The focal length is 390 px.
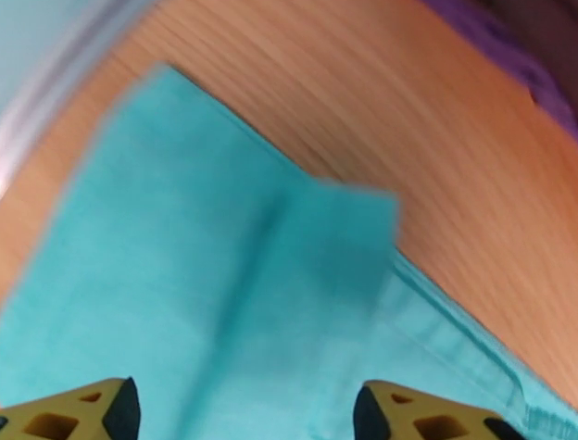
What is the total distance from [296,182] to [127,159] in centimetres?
6.3

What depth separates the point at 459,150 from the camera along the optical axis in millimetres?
144

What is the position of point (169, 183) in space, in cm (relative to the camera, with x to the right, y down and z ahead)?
(-4.3, -1.3, 13.6)

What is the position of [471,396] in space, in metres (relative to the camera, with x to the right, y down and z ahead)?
(0.087, 0.081, 0.150)

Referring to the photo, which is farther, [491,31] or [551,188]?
[551,188]

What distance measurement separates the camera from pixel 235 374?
0.14m

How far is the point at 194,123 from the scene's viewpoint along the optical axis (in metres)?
0.14

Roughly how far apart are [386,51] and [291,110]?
0.152 feet

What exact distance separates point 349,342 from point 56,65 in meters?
0.17

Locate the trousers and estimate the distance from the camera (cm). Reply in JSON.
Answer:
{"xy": [207, 296], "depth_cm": 14.1}

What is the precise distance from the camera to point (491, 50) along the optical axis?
0.442 feet

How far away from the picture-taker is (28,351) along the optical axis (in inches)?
5.47

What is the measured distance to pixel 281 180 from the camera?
141 millimetres

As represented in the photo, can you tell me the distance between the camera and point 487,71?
142mm

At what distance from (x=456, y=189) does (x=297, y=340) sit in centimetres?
8.6

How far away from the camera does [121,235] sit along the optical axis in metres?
0.14
